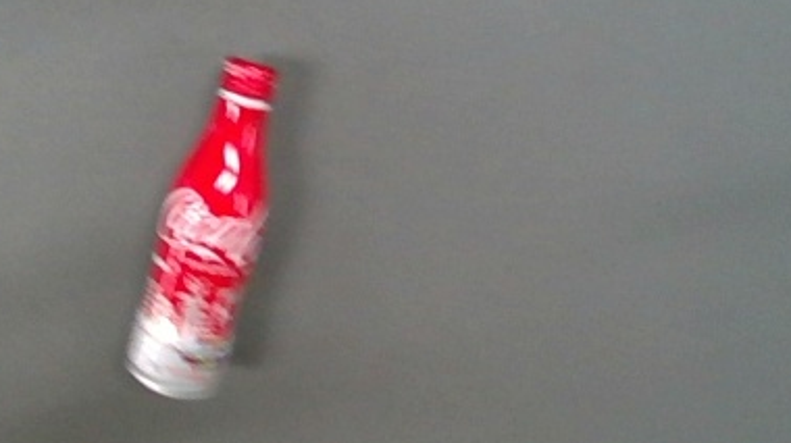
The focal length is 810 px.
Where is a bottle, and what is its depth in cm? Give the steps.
Location: (211, 221)
Endpoints: (168, 395), (252, 61)
Size in the image = √((252 - 168)² + (395 - 61)²) = 344 px
Real size ≈ 18.6 cm
Depth = focal length × real size / size in the image = 810 × 18.6 / 344 = 43.8 cm
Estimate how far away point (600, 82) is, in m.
0.437
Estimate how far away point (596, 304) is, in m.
0.472
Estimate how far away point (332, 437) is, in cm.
49.8
